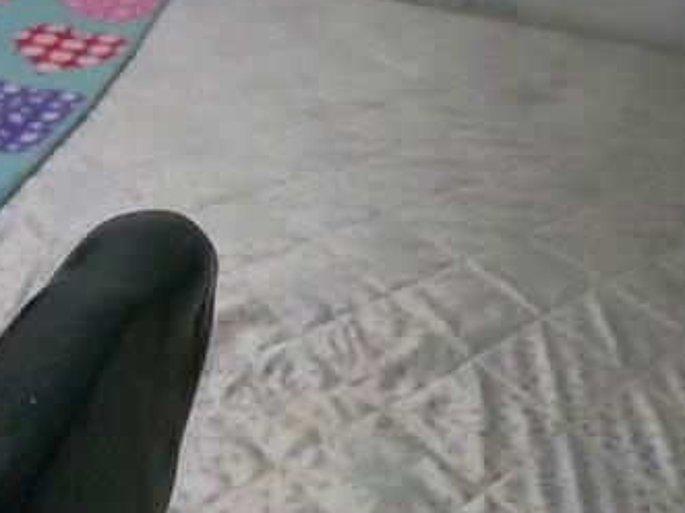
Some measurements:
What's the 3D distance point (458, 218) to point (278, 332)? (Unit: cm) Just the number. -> 26.3
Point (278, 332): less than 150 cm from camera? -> yes
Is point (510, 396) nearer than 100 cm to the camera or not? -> yes
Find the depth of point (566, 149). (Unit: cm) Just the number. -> 102.9
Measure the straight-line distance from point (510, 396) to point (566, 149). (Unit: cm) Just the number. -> 46.5
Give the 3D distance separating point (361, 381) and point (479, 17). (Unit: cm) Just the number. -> 89.5
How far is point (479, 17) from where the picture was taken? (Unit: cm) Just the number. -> 136.9
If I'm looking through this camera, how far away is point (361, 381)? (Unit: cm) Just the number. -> 65.1
